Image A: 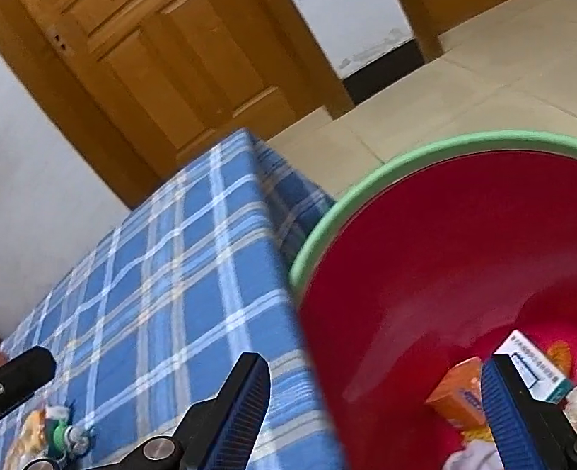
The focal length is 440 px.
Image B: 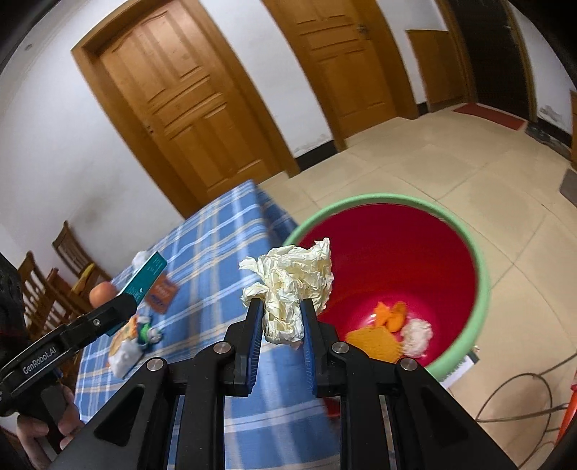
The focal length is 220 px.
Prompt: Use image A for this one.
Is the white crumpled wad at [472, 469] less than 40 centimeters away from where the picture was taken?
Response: yes

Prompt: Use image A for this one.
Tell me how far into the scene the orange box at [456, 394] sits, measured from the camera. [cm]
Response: 34.3 centimeters

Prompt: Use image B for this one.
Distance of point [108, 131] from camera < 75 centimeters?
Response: no

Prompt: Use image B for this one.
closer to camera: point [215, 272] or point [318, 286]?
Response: point [318, 286]

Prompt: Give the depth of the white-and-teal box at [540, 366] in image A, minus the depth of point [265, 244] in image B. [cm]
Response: 4.7 centimeters

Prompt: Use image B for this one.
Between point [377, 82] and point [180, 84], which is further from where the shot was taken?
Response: point [377, 82]

